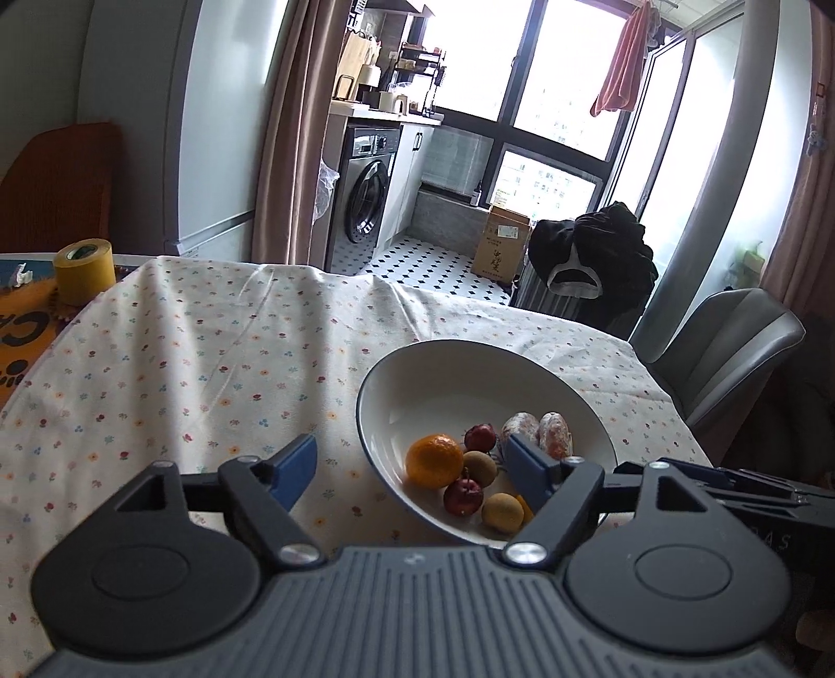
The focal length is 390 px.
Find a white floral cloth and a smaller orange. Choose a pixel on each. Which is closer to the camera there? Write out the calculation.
White floral cloth: pixel (195, 363), depth ~ 29.9 cm
Smaller orange: pixel (433, 457), depth ~ 23.9 cm
Compare the depths: 23.9 < 29.9
Closer: smaller orange
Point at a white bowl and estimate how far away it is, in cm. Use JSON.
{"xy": [448, 387], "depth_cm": 33.3}
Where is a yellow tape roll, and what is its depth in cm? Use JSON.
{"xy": [85, 271], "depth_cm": 30.5}
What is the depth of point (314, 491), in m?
0.235
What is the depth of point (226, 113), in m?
0.757
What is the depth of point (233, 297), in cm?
39.5
